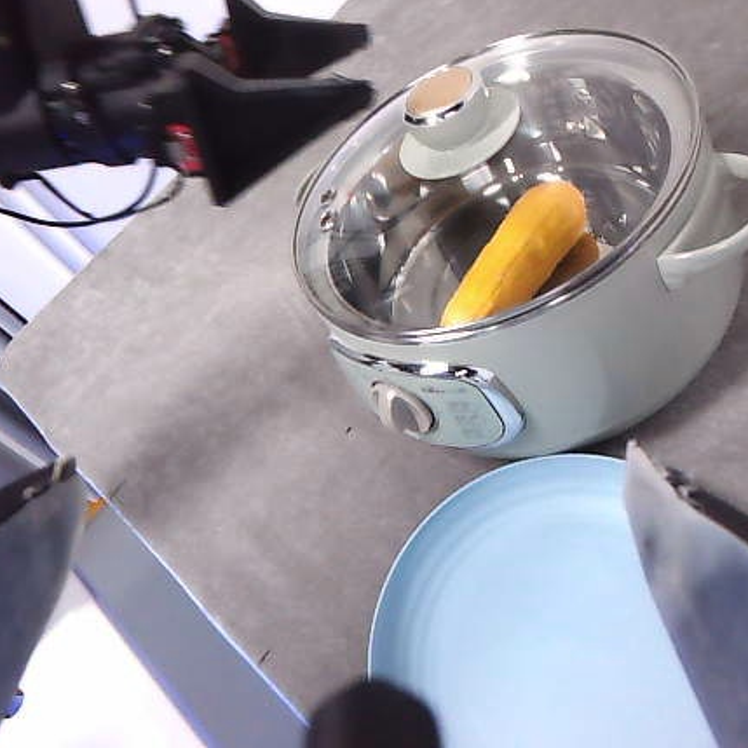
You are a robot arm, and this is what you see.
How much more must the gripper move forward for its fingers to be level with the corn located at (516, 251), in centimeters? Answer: 34 centimeters.
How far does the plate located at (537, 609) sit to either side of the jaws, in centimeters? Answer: 2 centimeters to the right.
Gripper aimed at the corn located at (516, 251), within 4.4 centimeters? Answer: No.
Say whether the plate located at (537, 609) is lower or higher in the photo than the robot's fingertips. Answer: Lower.
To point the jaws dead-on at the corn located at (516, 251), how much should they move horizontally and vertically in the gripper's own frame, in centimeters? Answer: 9 centimeters to the right, 6 centimeters down.
